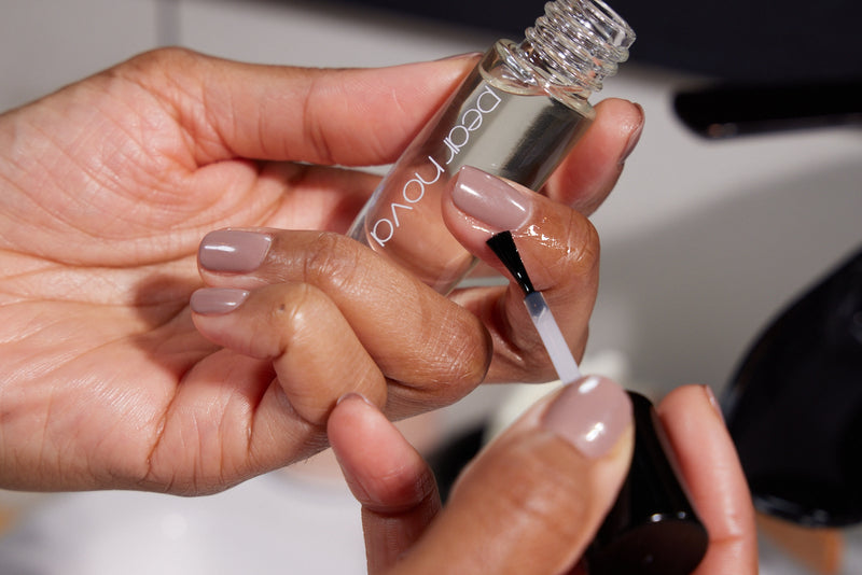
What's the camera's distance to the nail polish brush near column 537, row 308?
19.7 cm

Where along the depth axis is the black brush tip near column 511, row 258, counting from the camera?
20.2 cm

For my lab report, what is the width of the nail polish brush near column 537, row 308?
0.4 cm

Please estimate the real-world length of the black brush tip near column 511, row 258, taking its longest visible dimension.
1.2 cm

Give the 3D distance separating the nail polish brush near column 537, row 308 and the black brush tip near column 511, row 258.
1.1 cm

